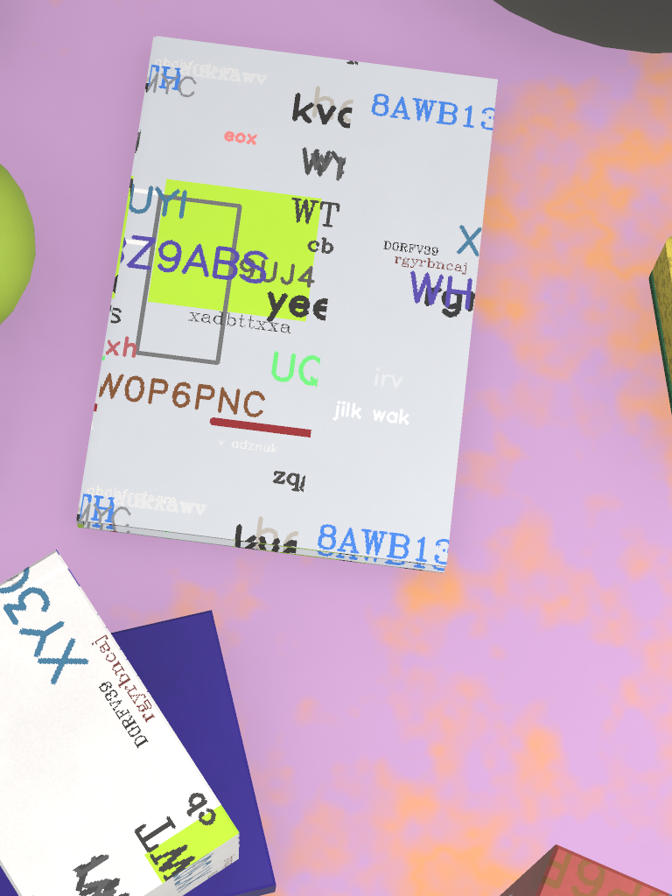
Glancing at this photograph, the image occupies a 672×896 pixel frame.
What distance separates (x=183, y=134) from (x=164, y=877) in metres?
0.26

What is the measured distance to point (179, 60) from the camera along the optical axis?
29.51 inches

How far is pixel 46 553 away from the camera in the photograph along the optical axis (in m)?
0.70

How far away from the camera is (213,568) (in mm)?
706

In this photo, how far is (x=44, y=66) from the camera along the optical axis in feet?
2.48

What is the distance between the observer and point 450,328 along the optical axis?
725 millimetres

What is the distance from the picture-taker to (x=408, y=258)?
73.2 cm

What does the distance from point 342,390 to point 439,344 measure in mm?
36

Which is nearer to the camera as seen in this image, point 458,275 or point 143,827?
point 143,827

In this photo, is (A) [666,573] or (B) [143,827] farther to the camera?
(A) [666,573]

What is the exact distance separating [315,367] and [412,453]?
0.04 meters

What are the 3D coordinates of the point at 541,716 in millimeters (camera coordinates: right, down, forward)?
(65, 85, 697)

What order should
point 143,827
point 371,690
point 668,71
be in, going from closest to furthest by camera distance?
point 143,827
point 371,690
point 668,71

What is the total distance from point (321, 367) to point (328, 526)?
0.05 m

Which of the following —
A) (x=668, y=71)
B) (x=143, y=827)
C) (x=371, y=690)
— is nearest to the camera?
(x=143, y=827)

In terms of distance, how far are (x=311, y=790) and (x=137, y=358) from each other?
0.15 meters

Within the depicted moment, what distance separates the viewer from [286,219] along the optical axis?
2.408ft

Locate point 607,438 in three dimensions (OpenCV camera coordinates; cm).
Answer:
(8.9, -0.3, 72.6)

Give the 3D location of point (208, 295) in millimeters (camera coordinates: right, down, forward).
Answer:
(-42, -50, 725)

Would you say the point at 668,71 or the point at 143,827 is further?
the point at 668,71

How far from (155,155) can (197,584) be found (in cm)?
14.6

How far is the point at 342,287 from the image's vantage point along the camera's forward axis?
0.73 metres

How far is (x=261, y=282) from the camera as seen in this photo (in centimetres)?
72.7
